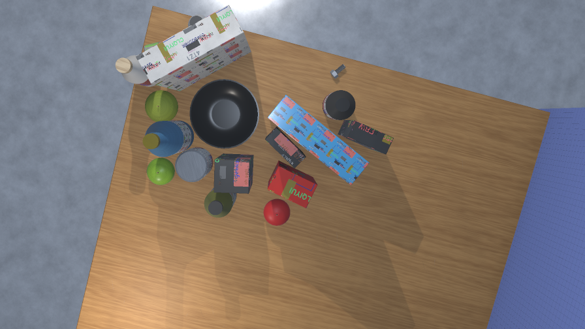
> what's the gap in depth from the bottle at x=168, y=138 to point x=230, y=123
22 cm
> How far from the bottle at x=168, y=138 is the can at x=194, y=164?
14 cm
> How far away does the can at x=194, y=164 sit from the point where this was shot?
126 cm
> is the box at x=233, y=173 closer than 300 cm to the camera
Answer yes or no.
Yes
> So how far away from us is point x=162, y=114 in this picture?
129 cm
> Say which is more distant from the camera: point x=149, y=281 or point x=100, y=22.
Point x=100, y=22
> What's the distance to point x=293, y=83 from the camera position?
136 cm
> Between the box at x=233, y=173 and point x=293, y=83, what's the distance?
31 cm
